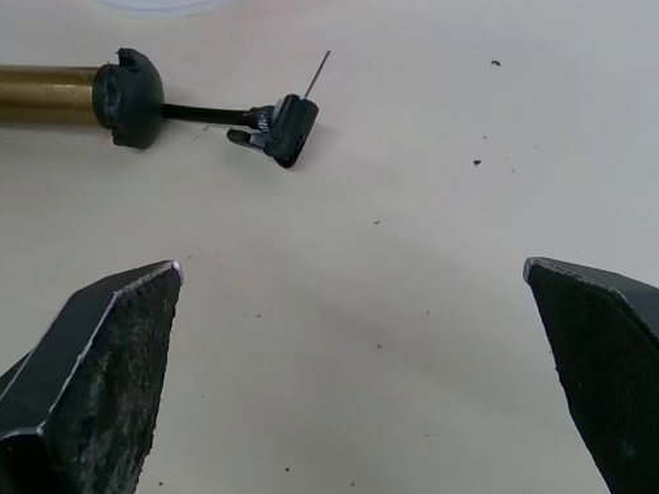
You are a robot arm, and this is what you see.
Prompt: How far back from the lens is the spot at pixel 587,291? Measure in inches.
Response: 3.3 in

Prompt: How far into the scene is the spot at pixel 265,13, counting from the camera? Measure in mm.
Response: 327 mm

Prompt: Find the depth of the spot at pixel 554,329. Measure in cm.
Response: 9.5 cm

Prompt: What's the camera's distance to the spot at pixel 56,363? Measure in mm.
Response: 61 mm

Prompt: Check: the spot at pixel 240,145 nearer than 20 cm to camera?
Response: no

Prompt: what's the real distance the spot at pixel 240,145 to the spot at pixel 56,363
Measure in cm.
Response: 19.2 cm

